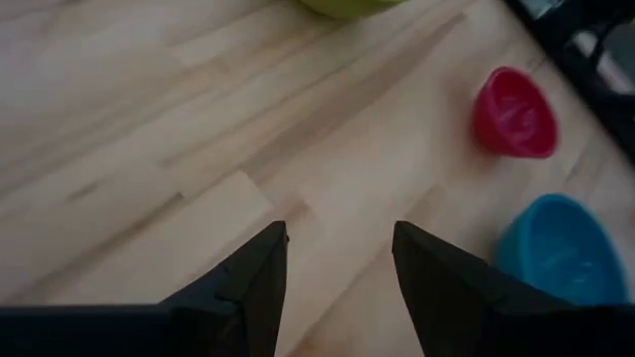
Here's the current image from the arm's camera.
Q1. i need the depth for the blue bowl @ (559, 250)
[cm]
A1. approximately 36.5 cm

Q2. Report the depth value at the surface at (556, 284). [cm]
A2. approximately 35.5 cm

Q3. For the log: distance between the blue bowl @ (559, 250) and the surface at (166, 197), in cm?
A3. approximately 40.1 cm

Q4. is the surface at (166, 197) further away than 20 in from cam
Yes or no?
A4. no

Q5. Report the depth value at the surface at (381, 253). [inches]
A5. approximately 12.2 in

